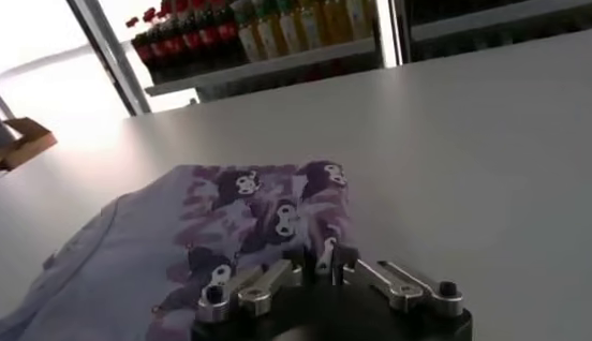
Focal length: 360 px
Query: Depth-wise, pixel x=460, y=252 or pixel x=122, y=99: which comes first?
Result: pixel x=460, y=252
Query: Where along the depth axis is pixel x=401, y=62, counting from the camera? Round it.
Result: about 96 cm
Query: Taking pixel x=514, y=239 as the reference, how far behind it is pixel x=344, y=21 in depth? Round it.
Result: about 83 cm
Query: How far away from the viewer does pixel x=589, y=58 sit? Round it.
Result: about 39 cm
Query: Where along the depth axis is pixel x=399, y=113, counting from the camera? Round it.
Result: about 42 cm
Query: What distance separates pixel x=122, y=99 from pixel x=401, y=62? Round it.
Result: about 101 cm
Query: How far are pixel x=589, y=58 and pixel x=460, y=252 from each other? Round it.
Result: about 33 cm
